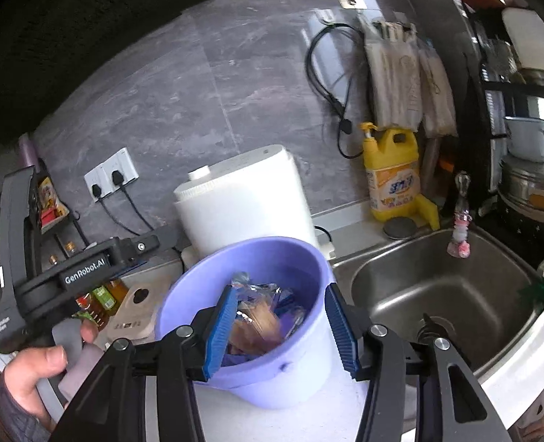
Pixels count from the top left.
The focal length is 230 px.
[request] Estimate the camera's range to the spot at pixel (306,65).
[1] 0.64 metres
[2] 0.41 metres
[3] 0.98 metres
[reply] [2]
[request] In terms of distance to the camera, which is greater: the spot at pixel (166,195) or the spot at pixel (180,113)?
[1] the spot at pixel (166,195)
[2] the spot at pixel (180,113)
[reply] [1]
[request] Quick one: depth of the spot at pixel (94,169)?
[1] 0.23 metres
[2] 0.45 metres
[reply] [2]
